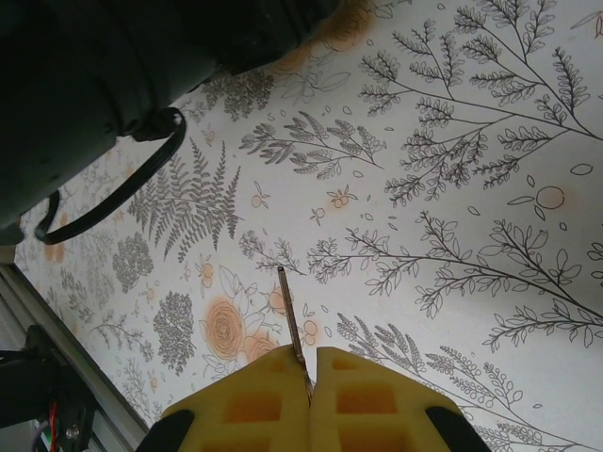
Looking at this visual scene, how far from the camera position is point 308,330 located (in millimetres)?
206

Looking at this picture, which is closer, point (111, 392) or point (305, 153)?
point (305, 153)

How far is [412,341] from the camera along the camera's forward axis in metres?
0.17

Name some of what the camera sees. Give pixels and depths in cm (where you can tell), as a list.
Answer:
- key [290,321]
- table [471,188]: 15.8 cm

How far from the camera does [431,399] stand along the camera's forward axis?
0.214ft

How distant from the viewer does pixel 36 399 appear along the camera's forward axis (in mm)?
386

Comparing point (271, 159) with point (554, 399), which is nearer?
point (554, 399)

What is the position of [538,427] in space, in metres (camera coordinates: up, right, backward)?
(-0.076, 0.088, -0.136)

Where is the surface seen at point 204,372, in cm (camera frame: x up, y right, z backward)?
(-10.4, -7.0, -26.0)

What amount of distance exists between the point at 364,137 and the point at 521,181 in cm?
7.8

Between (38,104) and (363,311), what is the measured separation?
0.15 m

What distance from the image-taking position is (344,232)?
7.72 inches

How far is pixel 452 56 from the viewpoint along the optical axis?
16.7 centimetres

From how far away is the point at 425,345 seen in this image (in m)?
0.17

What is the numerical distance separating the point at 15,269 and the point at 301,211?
23.21 inches

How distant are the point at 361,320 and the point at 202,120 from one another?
196 millimetres

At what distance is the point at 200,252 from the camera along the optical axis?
0.27 m

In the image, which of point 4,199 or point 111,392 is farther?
point 111,392
